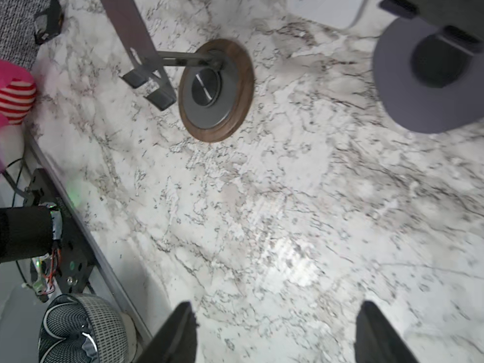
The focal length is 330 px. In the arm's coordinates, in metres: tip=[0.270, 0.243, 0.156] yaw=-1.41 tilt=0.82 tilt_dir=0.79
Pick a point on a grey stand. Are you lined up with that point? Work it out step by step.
Grey stand: at (447, 81)
Spot straight below the gripper: (394, 256)
Error right in the picture ≈ 0.039 m
Error up in the picture ≈ 0.104 m
Picture right, in the arm's axes = (cos(yaw), sin(yaw)) = (cos(-1.41), sin(-1.41)) = (0.160, -0.987)
Picture up, in the arm's axes = (-sin(yaw), cos(yaw)) = (0.987, 0.160)
Move = error right × picture right + error up × picture up = 0.039 × (0.160, -0.987) + 0.104 × (0.987, 0.160) = (0.109, -0.022) m
Goal = tip + move = (0.270, 0.243) + (0.109, -0.022) = (0.379, 0.221) m
Distance to move = √(0.109² + (-0.022)²) = 0.111 m
Lined up (within 0.02 m)? 0.111 ≥ 0.02, so no
